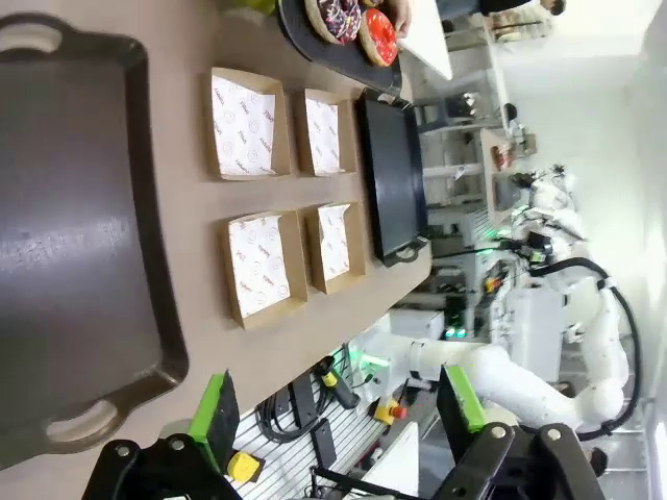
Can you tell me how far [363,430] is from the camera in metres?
1.057

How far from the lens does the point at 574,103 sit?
11.049ft

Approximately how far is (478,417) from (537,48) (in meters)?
4.516

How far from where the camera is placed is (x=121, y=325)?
34.9cm

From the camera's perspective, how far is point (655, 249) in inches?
124.87

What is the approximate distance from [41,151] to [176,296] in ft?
0.732

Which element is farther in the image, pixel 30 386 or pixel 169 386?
pixel 169 386

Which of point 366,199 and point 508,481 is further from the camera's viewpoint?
point 366,199

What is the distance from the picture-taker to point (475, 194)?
2.821 meters

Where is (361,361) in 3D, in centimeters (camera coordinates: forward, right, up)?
(100.8, 7.8, -29.4)

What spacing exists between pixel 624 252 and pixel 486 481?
16.250 ft

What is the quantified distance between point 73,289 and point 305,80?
493 millimetres

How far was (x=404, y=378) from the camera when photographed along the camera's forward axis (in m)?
1.006

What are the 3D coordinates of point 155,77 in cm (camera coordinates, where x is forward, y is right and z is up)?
(37.4, -20.7, 20.8)

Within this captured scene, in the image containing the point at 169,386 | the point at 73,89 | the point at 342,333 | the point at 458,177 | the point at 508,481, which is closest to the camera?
the point at 508,481

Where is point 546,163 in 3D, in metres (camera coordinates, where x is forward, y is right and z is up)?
(3.833, 2.500, 1.077)

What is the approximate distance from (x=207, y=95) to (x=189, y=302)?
262mm

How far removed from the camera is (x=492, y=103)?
325.9 centimetres

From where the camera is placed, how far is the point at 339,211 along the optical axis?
2.234 feet

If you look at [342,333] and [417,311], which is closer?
[342,333]

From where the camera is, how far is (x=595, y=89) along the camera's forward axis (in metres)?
3.151

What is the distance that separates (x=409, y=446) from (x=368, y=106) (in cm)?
111.4

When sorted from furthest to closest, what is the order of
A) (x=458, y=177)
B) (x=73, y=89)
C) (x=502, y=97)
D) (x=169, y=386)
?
1. (x=502, y=97)
2. (x=458, y=177)
3. (x=169, y=386)
4. (x=73, y=89)
